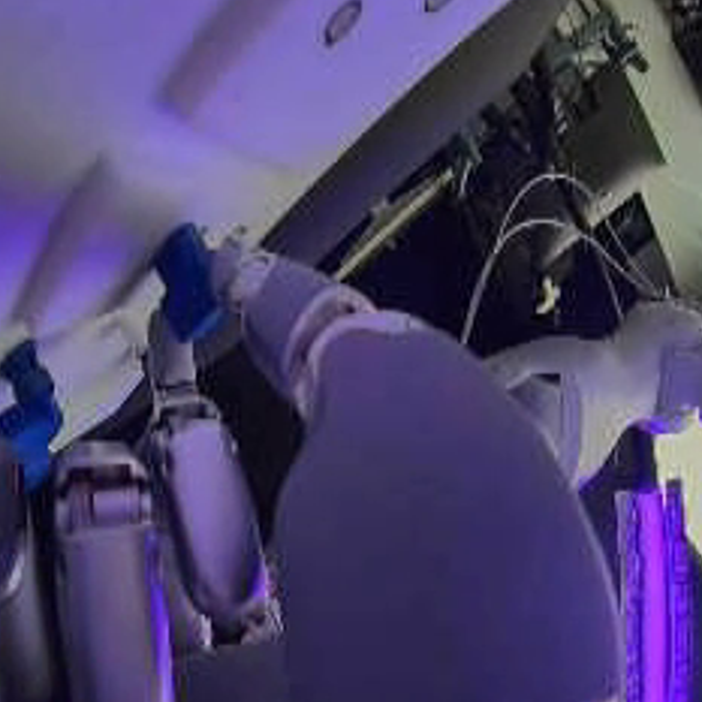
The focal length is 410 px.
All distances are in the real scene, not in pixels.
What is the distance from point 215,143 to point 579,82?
1600 mm

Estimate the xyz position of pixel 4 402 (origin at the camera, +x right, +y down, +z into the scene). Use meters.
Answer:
(-0.130, 0.013, 0.116)

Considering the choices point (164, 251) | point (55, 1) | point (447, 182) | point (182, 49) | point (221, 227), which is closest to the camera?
point (55, 1)

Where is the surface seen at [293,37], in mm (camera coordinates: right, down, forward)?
(-12, -61, 88)

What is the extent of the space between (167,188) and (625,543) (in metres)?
0.795

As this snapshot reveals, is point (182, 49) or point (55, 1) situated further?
point (182, 49)

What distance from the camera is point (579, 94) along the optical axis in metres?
1.258

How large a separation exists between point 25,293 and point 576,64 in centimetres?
161.8

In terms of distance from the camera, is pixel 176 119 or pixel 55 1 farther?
pixel 176 119

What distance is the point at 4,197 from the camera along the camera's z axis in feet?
0.192

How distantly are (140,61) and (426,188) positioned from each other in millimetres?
1473

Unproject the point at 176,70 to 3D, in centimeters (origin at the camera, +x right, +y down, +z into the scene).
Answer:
(-3.6, -5.0, 7.6)

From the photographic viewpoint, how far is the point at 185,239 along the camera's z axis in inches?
4.87

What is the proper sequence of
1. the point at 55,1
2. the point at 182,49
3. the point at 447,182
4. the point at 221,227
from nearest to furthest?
the point at 55,1, the point at 182,49, the point at 221,227, the point at 447,182

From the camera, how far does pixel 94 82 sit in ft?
0.196

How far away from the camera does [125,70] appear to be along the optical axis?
64 mm

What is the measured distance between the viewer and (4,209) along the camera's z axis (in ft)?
0.199

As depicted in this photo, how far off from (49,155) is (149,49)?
2.6 cm

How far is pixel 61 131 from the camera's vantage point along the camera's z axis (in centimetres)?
6.1

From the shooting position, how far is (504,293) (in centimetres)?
225.2

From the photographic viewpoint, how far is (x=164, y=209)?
11.6 centimetres

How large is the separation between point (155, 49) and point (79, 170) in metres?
0.027
